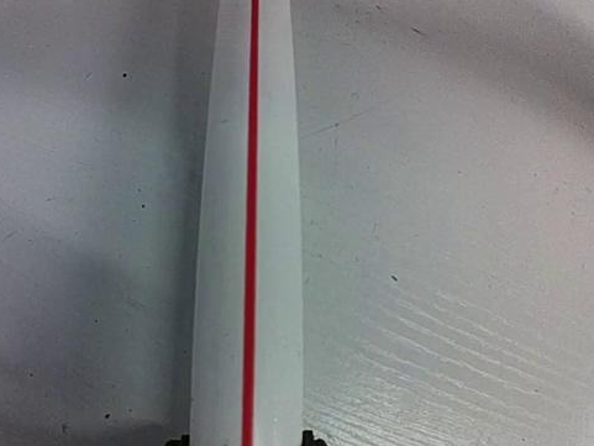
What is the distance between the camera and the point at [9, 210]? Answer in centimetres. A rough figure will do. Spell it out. Eleven centimetres.
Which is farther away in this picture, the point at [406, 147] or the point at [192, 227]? The point at [406, 147].
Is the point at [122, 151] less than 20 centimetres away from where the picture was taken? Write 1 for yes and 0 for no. 1
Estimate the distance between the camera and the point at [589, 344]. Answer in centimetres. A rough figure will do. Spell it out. Thirteen centimetres.
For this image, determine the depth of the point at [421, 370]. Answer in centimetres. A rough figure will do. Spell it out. Twelve centimetres.
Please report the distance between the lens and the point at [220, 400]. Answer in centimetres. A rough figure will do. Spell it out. Eight centimetres.
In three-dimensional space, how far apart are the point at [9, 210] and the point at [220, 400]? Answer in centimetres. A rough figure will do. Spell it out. Nine centimetres.
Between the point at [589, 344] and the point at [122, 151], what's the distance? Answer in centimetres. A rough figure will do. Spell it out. Eighteen centimetres.
